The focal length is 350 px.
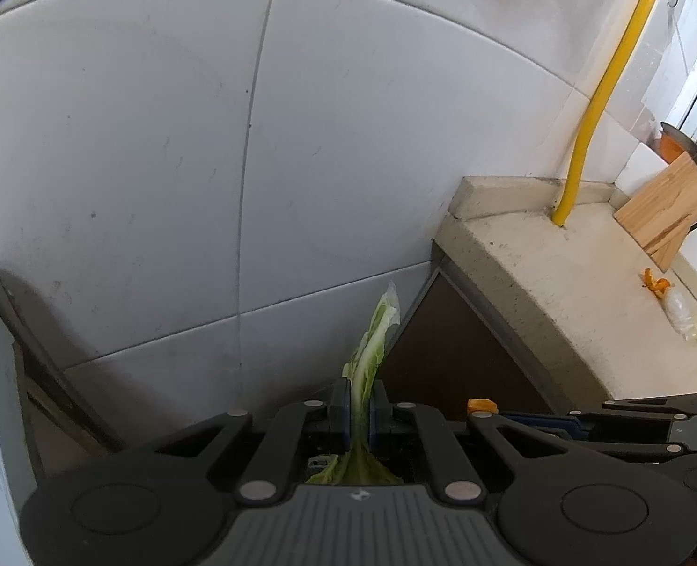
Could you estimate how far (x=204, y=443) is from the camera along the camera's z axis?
76 mm

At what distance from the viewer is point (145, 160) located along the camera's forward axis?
14.5cm

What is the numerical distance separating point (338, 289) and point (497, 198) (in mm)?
186

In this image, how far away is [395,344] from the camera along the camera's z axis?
0.488m

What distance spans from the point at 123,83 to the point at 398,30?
144mm

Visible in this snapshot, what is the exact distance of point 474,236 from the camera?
0.305m

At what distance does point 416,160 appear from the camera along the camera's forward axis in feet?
0.823

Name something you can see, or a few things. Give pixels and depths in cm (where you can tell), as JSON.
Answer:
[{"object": "beige stone counter", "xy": [568, 286], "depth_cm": 29.7}, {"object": "yellow pipe", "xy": [591, 122], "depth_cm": 30.7}, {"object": "pale green cabbage leaf", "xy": [373, 337]}, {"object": "wooden knife block", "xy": [666, 215]}, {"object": "plastic scrap", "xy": [682, 316]}]

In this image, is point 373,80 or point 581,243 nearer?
point 373,80

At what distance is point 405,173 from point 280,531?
0.251 m

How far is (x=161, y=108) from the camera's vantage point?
13.1cm

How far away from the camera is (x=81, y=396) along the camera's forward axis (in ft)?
0.737

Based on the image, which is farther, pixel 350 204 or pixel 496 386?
pixel 496 386

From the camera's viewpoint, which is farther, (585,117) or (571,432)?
(585,117)

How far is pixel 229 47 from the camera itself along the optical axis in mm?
126

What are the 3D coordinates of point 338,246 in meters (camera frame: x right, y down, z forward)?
(-0.008, -0.030, 0.281)

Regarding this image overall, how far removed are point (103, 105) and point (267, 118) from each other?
0.087m

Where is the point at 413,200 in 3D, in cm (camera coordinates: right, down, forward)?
(5.5, -7.0, 28.6)
